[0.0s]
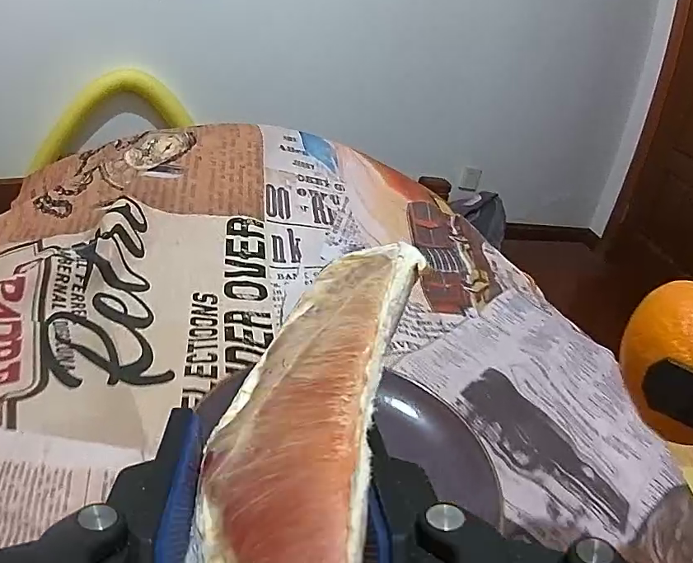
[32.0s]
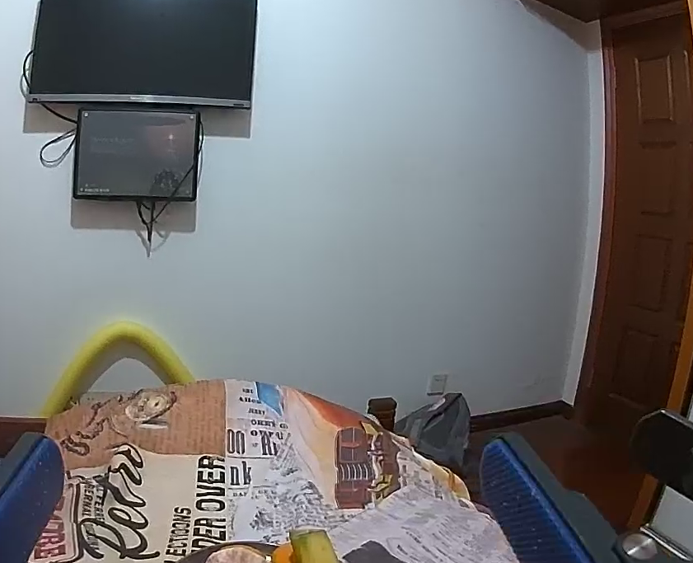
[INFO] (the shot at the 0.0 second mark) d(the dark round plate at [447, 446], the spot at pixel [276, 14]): 135.0 centimeters
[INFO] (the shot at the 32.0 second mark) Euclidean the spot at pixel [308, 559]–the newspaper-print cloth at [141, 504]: 31.2 centimeters
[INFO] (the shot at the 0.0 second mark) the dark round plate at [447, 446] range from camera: 31.6 centimeters
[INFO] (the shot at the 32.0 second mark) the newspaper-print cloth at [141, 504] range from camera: 60.1 centimeters
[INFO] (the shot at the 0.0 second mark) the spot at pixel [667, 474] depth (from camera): 35.7 centimeters
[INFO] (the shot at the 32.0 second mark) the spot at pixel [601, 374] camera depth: 225.8 centimeters
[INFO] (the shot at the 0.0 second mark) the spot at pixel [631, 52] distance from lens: 183.9 centimeters
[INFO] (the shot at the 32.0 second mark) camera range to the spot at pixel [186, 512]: 60.6 centimeters
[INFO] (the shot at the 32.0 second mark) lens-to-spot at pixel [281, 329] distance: 180.4 centimeters
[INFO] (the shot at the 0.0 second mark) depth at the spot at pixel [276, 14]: 131.1 centimeters
